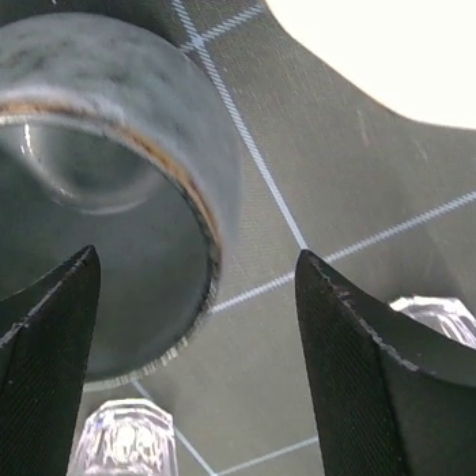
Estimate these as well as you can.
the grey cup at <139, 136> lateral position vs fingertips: Left by 11 millimetres.
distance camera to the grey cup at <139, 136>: 111 millimetres.
